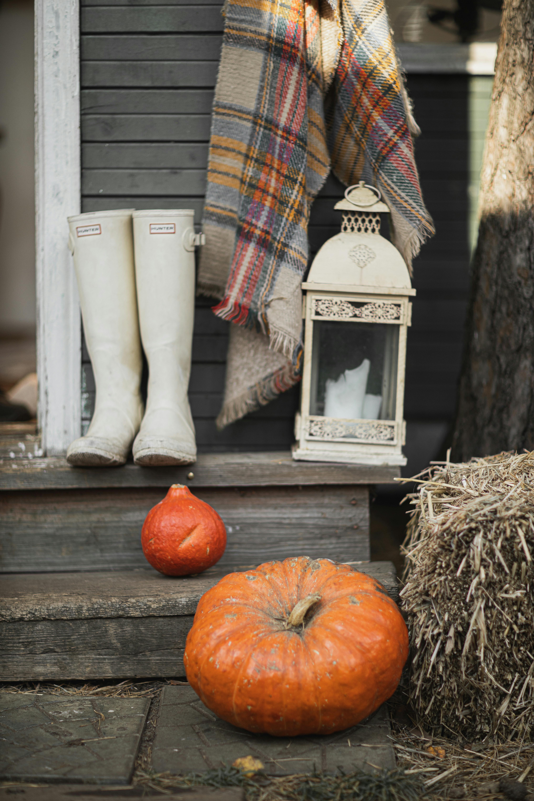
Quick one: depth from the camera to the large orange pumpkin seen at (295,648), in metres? Estimated at 1.110 metres.
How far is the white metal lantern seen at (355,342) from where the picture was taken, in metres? Approximately 1.445 metres.
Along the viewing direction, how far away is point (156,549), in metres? Close to 1.318 metres.
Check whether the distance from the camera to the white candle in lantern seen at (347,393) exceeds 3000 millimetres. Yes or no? No
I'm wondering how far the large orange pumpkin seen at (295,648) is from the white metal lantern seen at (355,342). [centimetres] About 53.7 centimetres apart.
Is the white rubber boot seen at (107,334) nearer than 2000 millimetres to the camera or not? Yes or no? Yes
